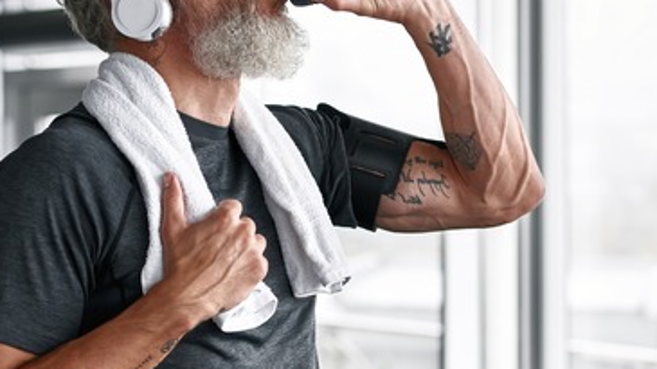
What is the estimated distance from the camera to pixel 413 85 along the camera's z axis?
13.5 ft

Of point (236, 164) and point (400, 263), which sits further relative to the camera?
point (400, 263)

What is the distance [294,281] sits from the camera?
60.4 inches

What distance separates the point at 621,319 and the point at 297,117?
2.50 metres

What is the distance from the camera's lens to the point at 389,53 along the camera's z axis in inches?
164

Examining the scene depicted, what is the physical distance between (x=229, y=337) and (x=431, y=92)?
2.66 metres

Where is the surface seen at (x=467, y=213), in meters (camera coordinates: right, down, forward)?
(0.18, 0.04, 1.73)

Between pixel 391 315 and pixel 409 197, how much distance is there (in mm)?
2815

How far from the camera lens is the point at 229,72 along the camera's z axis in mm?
1537

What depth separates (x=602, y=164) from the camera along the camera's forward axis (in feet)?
12.9

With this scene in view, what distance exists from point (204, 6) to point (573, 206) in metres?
2.31

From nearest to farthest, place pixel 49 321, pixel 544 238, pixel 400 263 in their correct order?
pixel 49 321, pixel 544 238, pixel 400 263

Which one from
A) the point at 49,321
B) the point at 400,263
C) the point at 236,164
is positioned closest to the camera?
the point at 49,321

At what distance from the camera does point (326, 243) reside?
5.04 feet

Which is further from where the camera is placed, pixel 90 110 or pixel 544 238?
pixel 544 238

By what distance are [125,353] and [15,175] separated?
0.70 feet

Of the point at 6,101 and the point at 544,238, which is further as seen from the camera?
the point at 6,101

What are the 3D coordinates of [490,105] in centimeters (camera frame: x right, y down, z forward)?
(20, -10, 169)

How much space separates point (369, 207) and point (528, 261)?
6.40 ft

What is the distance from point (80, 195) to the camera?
1379 millimetres

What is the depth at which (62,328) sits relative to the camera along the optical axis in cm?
134

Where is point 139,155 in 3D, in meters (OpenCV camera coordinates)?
(-0.19, -0.03, 1.42)

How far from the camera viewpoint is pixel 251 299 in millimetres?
1436
